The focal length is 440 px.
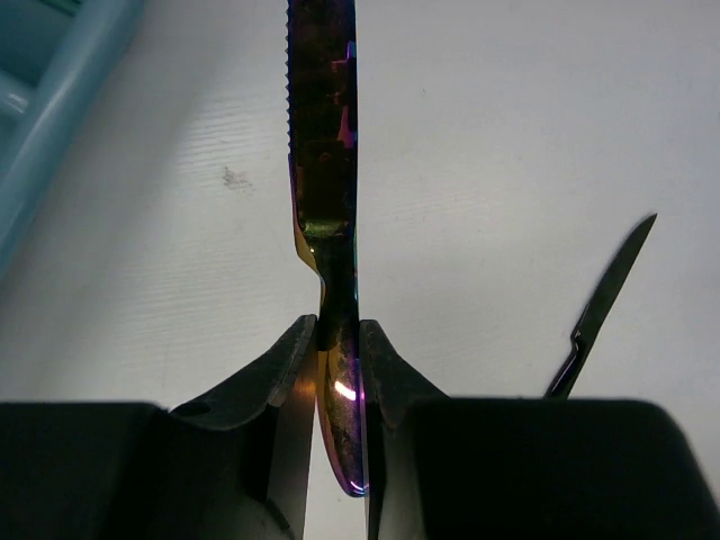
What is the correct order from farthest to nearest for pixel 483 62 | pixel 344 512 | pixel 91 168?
1. pixel 344 512
2. pixel 483 62
3. pixel 91 168

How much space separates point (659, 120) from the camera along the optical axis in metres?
0.326

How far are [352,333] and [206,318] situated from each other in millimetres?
183

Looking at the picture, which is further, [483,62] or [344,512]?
[344,512]

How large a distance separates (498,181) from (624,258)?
121 millimetres

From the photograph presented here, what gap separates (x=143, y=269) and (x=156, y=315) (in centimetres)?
3.2

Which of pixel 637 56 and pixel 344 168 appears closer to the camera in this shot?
pixel 344 168

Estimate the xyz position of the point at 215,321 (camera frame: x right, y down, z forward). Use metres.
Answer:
(-0.095, 0.030, 0.296)

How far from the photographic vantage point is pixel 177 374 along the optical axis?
29.7 centimetres

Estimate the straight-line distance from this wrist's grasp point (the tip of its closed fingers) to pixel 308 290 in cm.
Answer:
15.6

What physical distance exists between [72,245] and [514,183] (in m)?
0.299

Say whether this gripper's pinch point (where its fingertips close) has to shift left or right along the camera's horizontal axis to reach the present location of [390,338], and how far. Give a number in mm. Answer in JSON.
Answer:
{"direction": "right", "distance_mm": 31}

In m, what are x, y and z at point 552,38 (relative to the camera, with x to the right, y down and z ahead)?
(0.138, -0.167, 0.304)

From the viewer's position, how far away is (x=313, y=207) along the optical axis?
127mm

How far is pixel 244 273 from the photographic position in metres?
0.294

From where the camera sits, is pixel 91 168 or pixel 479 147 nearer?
pixel 91 168

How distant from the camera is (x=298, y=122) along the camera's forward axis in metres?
0.120

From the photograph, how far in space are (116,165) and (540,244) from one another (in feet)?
0.968

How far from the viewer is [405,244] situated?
12.17 inches

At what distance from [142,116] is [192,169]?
43 mm

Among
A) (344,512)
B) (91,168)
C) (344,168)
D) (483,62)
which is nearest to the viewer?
(344,168)

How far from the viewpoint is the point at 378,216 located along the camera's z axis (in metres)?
0.303

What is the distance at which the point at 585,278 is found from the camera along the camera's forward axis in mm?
336

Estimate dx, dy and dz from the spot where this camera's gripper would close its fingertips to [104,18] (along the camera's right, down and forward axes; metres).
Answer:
(-0.098, -0.123, 0.029)

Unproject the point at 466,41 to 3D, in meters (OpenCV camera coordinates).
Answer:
(0.075, -0.160, 0.295)

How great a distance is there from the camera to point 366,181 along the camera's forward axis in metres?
0.298

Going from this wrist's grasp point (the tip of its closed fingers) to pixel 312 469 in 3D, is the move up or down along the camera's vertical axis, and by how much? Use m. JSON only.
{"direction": "down", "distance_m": 0.125}
